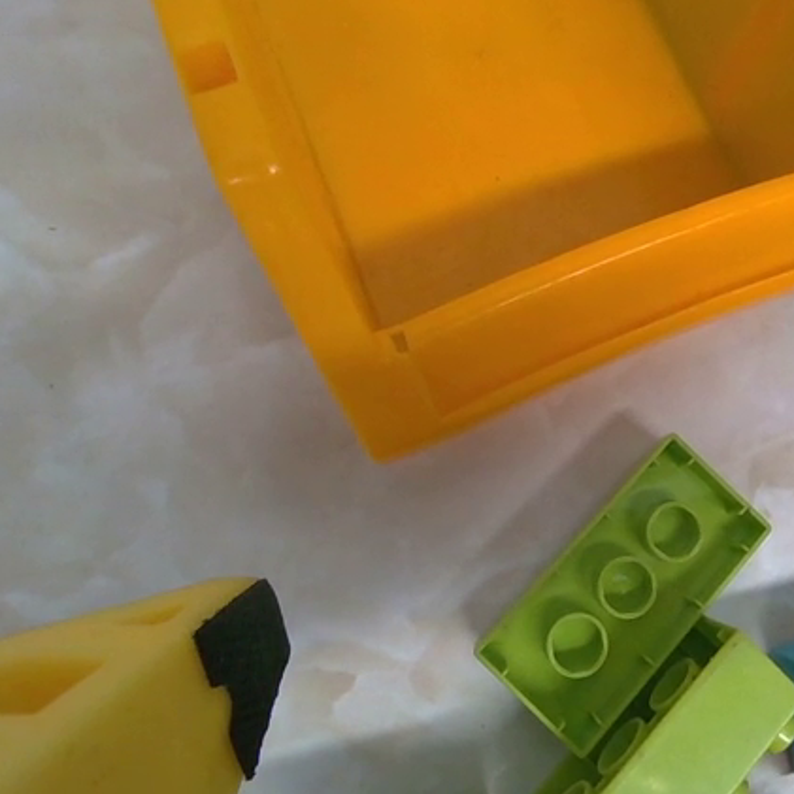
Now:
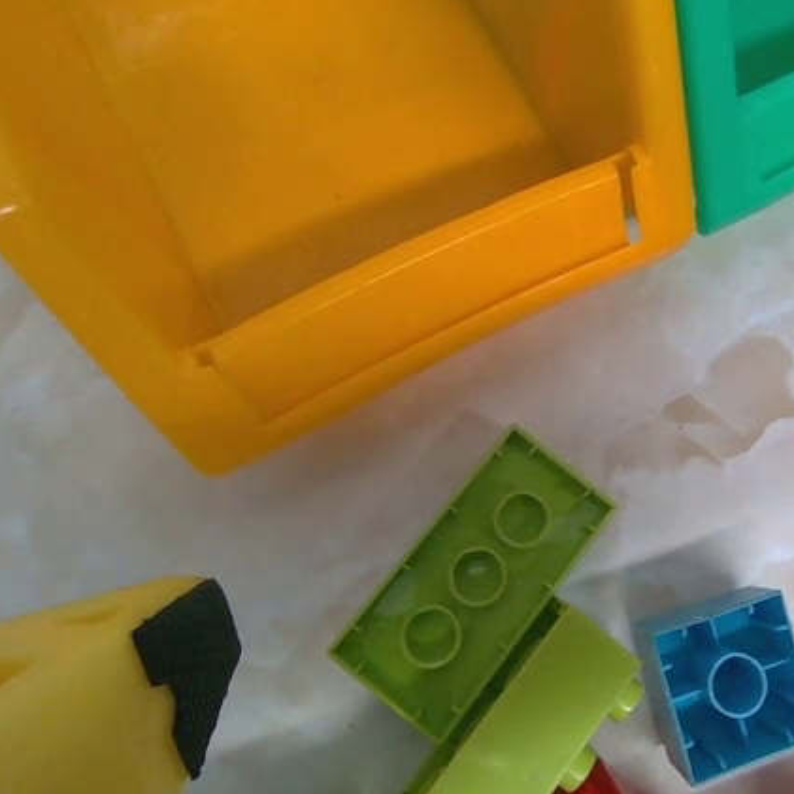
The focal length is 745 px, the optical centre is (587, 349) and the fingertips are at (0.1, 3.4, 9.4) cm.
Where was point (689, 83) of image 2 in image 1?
out of view
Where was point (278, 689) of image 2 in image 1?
[412, 682]
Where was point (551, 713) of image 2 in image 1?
[714, 742]
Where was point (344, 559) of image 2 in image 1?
[484, 554]
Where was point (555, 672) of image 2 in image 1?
[721, 699]
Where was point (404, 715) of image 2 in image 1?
[548, 724]
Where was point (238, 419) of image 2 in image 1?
[420, 407]
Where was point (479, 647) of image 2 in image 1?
[625, 660]
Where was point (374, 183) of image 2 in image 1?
[533, 168]
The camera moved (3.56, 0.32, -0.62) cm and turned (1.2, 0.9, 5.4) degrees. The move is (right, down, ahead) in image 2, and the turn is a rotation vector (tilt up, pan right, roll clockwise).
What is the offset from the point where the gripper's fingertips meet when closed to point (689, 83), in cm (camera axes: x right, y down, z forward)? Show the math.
Same point in image 1: out of view, so can't triangulate
Estimated depth ≈ 15.2 cm
Right of the camera = (x − centre x) × depth / focal length = (689 − 587) × 15.2 / 745 = 2.1 cm
Down from the camera = (y − centre y) × depth / focal length = (83 − 349) × 15.2 / 745 = -5.4 cm
Offset = (right, down, depth) − fingertips = (2.1, -5.4, 15.2) − (0.1, 3.4, 9.4) = (2.0, -8.8, 5.8) cm
Would closing now pinch that exact spot? no
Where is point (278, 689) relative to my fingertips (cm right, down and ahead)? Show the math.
Same point in image 1: (412, 682)
Lens distortion: small
Without the rotation = (412, 682) rotated by (-1.2, -0.9, -5.4) degrees = (431, 718)
Parallax in x = 431 − 278 = 153 px
Pixels from centre = 431 − 587 = -156 px
Depth = (focal length × move right − pixels from centre × move ahead) / parallax = (745 × 3.56 − (-156) × (-0.62)) / 153 = (2652.2 − 96.72) / 153 = 2555.48 / 153 = 16.7 cm
Right of the camera = (x − centre x) × depth / focal length = (278 − 587) × 16.7 / 745 = -6.9 cm
Down from the camera = (y − centre y) × depth / focal length = (689 − 349) × 16.7 / 745 = 7.6 cm
Offset = (right, down, depth) − fingertips = (-6.9, 7.6, 16.7) − (0.1, 3.4, 9.4) = (-7.0, 4.2, 7.3) cm
Would closing now pinch that exact spot? no
